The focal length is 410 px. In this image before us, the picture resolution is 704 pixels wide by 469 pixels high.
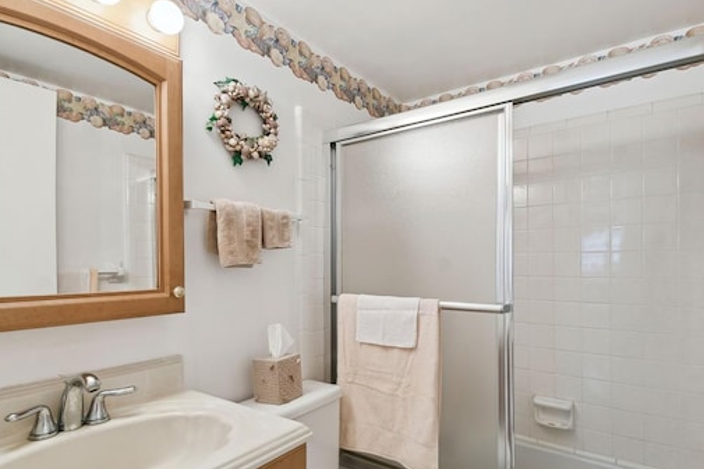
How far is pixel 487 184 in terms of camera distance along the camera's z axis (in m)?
1.51

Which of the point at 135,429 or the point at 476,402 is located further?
the point at 476,402

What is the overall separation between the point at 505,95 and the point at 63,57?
134 cm

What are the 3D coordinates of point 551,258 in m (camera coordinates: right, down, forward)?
(1.06, 0.13, 2.13)

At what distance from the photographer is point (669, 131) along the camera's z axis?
184 centimetres

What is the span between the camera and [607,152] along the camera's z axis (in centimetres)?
200

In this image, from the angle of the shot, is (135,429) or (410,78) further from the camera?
(410,78)

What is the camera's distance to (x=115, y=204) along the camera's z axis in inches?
46.4

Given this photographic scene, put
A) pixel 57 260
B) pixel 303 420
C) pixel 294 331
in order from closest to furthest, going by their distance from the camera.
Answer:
pixel 57 260 → pixel 303 420 → pixel 294 331

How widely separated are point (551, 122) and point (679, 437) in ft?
5.34

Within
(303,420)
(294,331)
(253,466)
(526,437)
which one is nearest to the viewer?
(253,466)

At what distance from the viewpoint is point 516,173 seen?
2.27m

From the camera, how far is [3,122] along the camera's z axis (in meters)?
0.99

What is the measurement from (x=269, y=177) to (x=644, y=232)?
1751 mm

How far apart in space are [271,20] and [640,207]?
1.89 metres

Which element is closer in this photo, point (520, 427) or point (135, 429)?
point (135, 429)

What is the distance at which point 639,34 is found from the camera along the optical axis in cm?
184

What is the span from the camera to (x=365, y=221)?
1892 millimetres

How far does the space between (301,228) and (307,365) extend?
2.04 ft

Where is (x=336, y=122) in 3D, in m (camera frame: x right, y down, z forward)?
(-0.07, -0.57, 2.09)

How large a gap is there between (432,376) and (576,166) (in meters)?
1.36

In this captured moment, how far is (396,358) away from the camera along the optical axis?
1613 mm

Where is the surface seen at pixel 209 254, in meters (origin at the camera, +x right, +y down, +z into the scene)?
(-0.50, 0.07, 1.45)
